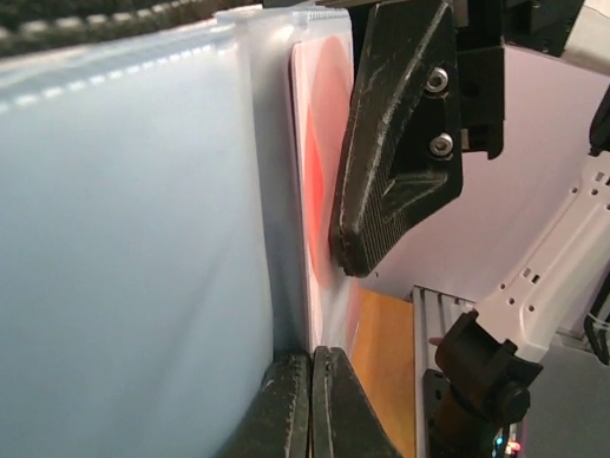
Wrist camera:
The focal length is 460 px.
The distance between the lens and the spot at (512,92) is 64.2 centimetres.
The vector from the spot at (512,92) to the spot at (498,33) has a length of 56.8 centimetres.
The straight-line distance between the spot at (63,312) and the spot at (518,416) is 48.7 centimetres.
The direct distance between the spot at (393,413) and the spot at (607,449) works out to 26.0 centimetres.
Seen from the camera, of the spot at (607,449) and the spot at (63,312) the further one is the spot at (607,449).
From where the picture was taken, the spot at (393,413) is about 53.1 centimetres away.
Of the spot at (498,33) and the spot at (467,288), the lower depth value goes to the spot at (498,33).
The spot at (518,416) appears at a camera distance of 44.3 centimetres.
